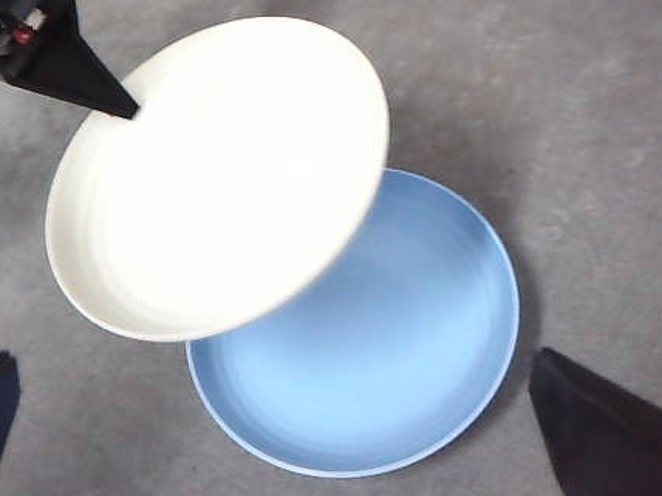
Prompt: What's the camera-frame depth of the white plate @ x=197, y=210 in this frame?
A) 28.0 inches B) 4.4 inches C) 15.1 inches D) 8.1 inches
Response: C

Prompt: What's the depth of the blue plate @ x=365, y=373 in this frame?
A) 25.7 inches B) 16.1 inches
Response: B

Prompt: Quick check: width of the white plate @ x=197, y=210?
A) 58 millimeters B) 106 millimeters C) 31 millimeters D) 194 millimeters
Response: D

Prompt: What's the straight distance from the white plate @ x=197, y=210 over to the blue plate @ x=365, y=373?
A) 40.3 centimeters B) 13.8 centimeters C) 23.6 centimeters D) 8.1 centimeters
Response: B

